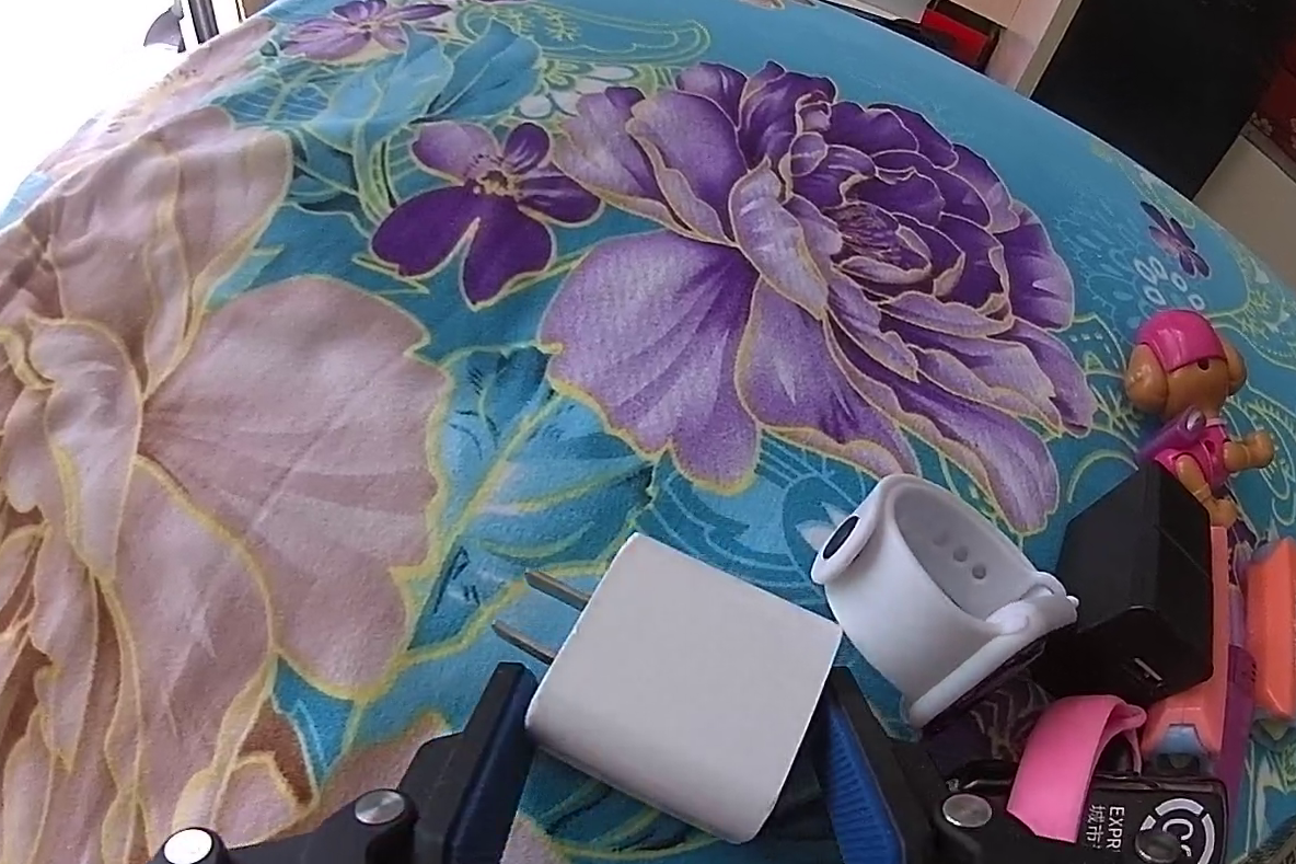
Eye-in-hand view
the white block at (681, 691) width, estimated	40 millimeters
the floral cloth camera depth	173 millimeters
